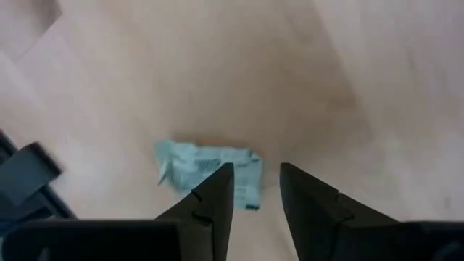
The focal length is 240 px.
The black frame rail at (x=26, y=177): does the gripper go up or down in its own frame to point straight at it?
Down

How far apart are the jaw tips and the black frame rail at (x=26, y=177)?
About 15.1 cm

